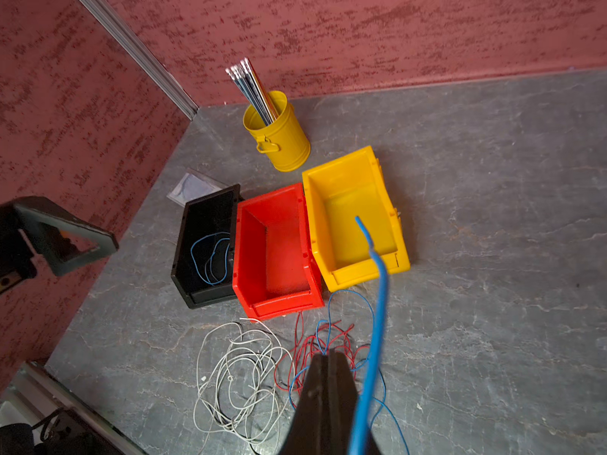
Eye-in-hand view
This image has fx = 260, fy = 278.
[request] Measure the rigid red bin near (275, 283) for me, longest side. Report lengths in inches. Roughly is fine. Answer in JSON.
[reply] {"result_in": 7}
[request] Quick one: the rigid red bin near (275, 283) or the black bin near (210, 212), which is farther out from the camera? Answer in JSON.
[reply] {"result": "black bin"}
